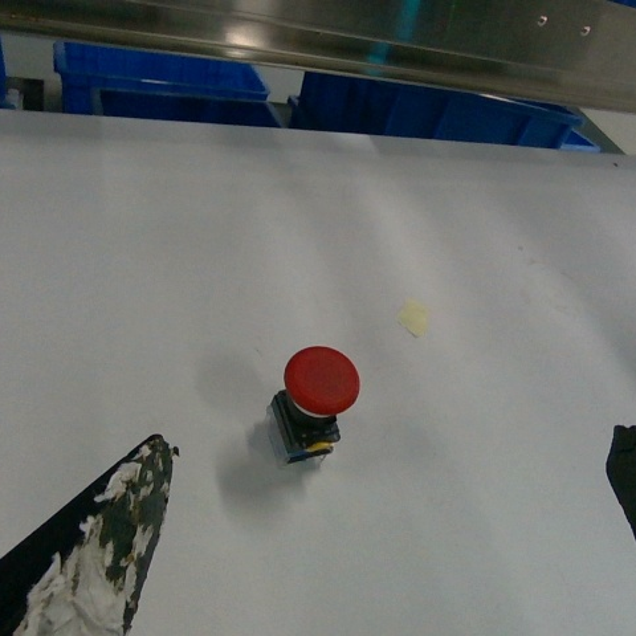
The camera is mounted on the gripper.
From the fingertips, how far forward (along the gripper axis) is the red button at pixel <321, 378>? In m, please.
Approx. 0.140 meters.
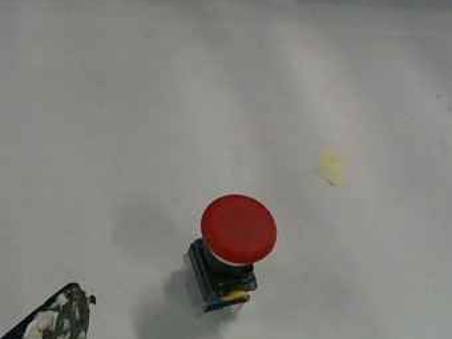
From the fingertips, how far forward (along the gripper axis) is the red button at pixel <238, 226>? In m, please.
Approx. 0.140 meters.
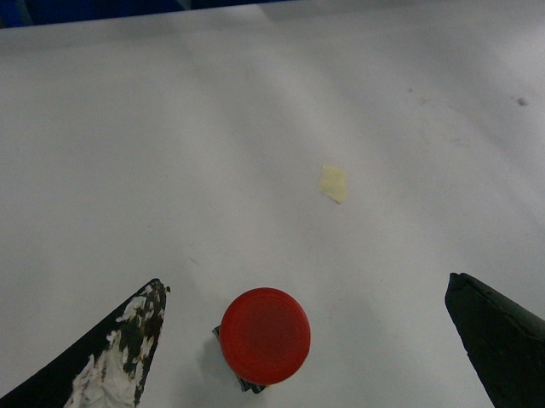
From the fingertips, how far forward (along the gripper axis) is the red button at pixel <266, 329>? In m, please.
Approx. 0.021 meters.
